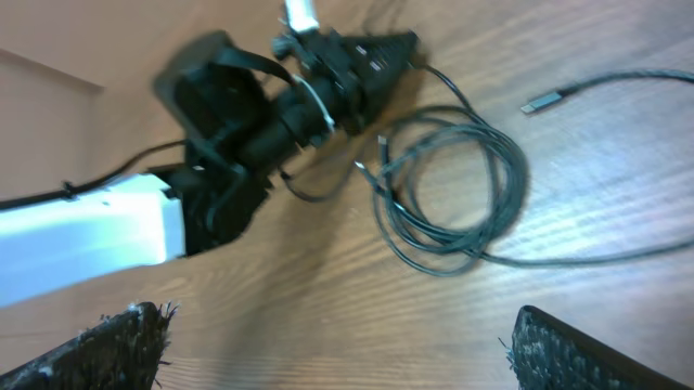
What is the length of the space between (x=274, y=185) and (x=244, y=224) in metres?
0.18

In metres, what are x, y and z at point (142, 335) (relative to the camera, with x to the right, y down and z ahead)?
(-0.049, 0.035, 0.085)

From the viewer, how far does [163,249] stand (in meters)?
0.25

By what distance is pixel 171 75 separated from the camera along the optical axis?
239 millimetres

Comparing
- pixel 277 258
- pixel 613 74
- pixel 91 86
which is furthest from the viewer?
pixel 91 86

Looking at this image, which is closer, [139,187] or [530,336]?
[530,336]

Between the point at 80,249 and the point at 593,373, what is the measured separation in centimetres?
26.1

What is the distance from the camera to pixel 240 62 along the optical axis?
0.25 meters

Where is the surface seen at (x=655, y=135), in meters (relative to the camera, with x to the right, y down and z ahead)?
(0.221, -0.041, 0.247)

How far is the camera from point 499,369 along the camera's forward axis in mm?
282

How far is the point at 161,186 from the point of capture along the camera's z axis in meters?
0.25

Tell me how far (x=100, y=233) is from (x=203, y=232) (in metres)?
0.07

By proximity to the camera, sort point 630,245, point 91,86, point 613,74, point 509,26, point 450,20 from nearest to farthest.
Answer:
1. point 630,245
2. point 613,74
3. point 509,26
4. point 450,20
5. point 91,86

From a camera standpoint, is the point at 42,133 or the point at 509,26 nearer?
the point at 509,26

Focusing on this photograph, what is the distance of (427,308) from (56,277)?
0.925 feet

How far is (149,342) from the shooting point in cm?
8.8

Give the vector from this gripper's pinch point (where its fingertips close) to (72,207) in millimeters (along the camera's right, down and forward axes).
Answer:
(-168, -26, 121)

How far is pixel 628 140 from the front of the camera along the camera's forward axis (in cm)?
25.6

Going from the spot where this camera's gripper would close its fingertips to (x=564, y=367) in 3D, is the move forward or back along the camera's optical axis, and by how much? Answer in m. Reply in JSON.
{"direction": "back", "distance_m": 0.021}

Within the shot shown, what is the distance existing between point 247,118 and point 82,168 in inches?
35.05

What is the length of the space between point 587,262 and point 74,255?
0.35 m

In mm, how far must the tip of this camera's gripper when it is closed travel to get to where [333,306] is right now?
305

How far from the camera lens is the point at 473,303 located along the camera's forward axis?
302mm

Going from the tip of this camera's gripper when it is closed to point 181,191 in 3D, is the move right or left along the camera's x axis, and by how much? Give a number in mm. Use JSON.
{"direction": "left", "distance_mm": 116}

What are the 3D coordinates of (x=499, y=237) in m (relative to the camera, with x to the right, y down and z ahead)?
(0.132, 0.038, 0.298)

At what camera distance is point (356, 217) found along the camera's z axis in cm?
38.7

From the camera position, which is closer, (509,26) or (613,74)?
(613,74)
